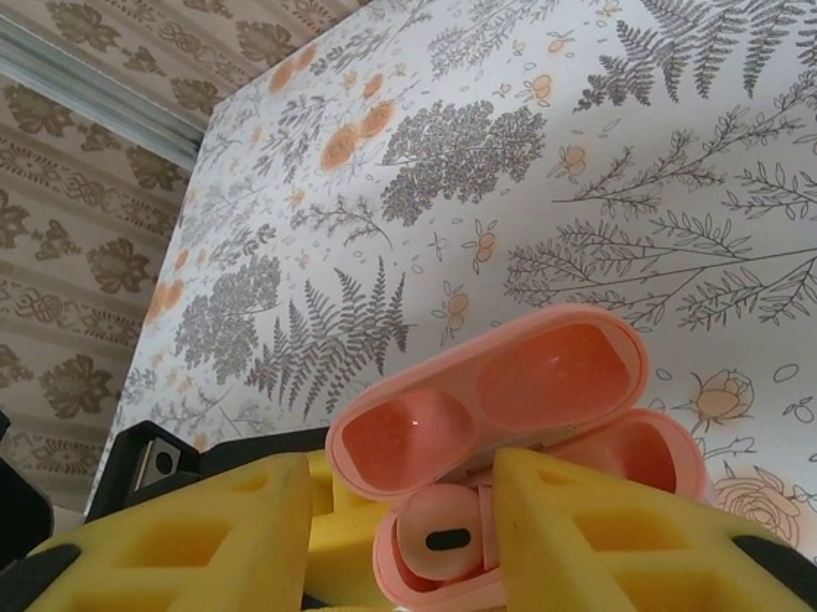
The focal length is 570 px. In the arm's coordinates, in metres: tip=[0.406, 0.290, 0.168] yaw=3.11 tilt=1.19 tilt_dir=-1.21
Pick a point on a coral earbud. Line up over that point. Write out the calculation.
Coral earbud: at (441, 517)
Where the gripper would land: (447, 488)
Gap right in the picture: about -0.001 m
Gap up in the picture: about -0.004 m
Picture right, in the arm's axes = (cos(yaw), sin(yaw)) = (cos(3.11), sin(3.11)) = (-1.000, 0.032)
Picture up, in the arm's axes = (-sin(yaw), cos(yaw)) = (-0.032, -1.000)
Move = gap right * picture right + gap up * picture up = -0.001 * (-1.000, 0.032) + (-0.004) * (-0.032, -1.000) = (0.001, 0.004) m
Target = tip + move = (0.406, 0.290) + (0.001, 0.004) = (0.407, 0.294) m
Distance to move = sqrt(0.001^2 + 0.004^2) = 0.004 m
Lined up to begin with (within 0.02 m)? 0.004 < 0.02, so yes
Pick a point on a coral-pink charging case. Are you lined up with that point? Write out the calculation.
Coral-pink charging case: at (552, 384)
Where the gripper would land: (447, 488)
Gap right in the picture: about 0.021 m
Gap up in the picture: about 0.015 m
Picture right, in the arm's axes = (cos(yaw), sin(yaw)) = (cos(3.11), sin(3.11)) = (-1.000, 0.032)
Picture up, in the arm's axes = (-sin(yaw), cos(yaw)) = (-0.032, -1.000)
Move = gap right * picture right + gap up * picture up = 0.021 * (-1.000, 0.032) + 0.015 * (-0.032, -1.000) = (-0.021, -0.014) m
Target = tip + move = (0.406, 0.290) + (-0.021, -0.014) = (0.385, 0.276) m
Distance to move = sqrt((-0.021)^2 + (-0.014)^2) = 0.025 m
Lined up (within 0.02 m)? 0.025 >= 0.02, so no
